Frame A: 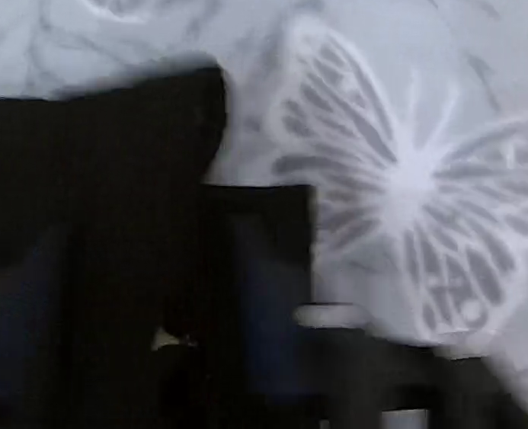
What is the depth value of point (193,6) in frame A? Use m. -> approx. 0.168 meters
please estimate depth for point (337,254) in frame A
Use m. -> approx. 0.142 meters
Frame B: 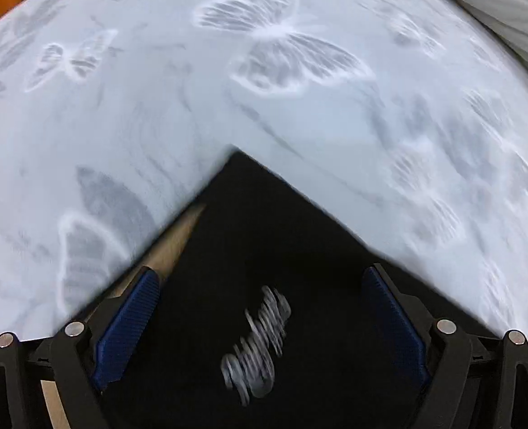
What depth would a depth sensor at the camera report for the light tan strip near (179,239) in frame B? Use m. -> approx. 0.112 meters
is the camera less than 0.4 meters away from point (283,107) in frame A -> yes
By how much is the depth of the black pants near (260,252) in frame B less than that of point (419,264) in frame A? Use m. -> 0.021 meters
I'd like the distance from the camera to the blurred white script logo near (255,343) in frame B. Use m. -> approx. 0.105 meters
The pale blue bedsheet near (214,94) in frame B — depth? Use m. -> approx. 0.137 meters
